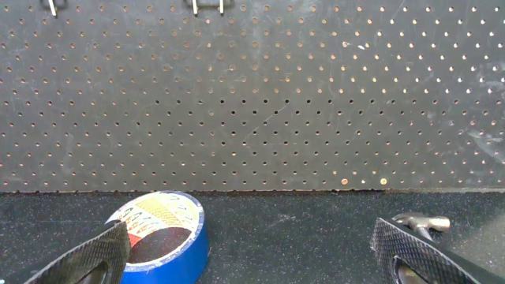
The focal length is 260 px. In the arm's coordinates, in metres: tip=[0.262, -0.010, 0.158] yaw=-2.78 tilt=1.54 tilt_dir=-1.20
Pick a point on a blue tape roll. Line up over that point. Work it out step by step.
Blue tape roll: pixel (177, 268)
Going straight down, the gripper lands: below the picture
Gap right in the picture ≈ -0.062 m
Gap up in the picture ≈ 0.059 m
Picture right, in the arm's axes = (cos(yaw), sin(yaw)) = (cos(-2.78), sin(-2.78)) = (-0.935, -0.354)
Picture up, in the arm's axes = (-sin(yaw), cos(yaw)) = (0.354, -0.935)
Move = gap right × picture right + gap up × picture up = -0.062 × (-0.935, -0.354) + 0.059 × (0.354, -0.935) = (0.079, -0.033) m
Target = tip + move = (0.262, -0.010) + (0.079, -0.033) = (0.341, -0.043) m
Length of the move = √(0.079² + (-0.033)²) = 0.086 m
Already lined up (within 0.02 m)? 0.086 ≥ 0.02, so no
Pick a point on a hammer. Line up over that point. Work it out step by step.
Hammer: pixel (414, 220)
Going straight down, the gripper lands: below the picture
Gap right in the picture ≈ 0.172 m
Gap up in the picture ≈ 0.130 m
Picture right, in the arm's axes = (cos(yaw), sin(yaw)) = (cos(-2.78), sin(-2.78)) = (-0.935, -0.354)
Picture up, in the arm's axes = (-sin(yaw), cos(yaw)) = (0.354, -0.935)
Move = gap right × picture right + gap up × picture up = 0.172 × (-0.935, -0.354) + 0.130 × (0.354, -0.935) = (-0.115, -0.182) m
Target = tip + move = (0.262, -0.010) + (-0.115, -0.182) = (0.147, -0.192) m
Length of the move = √((-0.115)² + (-0.182)²) = 0.215 m
Already lined up (within 0.02 m)? 0.215 ≥ 0.02, so no
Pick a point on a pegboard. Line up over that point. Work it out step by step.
Pegboard: pixel (282, 94)
Going straight down, the gripper lands: below the picture
Gap right in the picture ≈ 0.031 m
Gap up in the picture ≈ 0.220 m
Picture right, in the arm's axes = (cos(yaw), sin(yaw)) = (cos(-2.78), sin(-2.78)) = (-0.935, -0.354)
Picture up, in the arm's axes = (-sin(yaw), cos(yaw)) = (0.354, -0.935)
Move = gap right × picture right + gap up × picture up = 0.031 × (-0.935, -0.354) + 0.220 × (0.354, -0.935) = (0.049, -0.217) m
Target = tip + move = (0.262, -0.010) + (0.049, -0.217) = (0.311, -0.227) m
Length of the move = √(0.049² + (-0.217)²) = 0.222 m
Already lined up (within 0.02 m)? 0.222 ≥ 0.02, so no
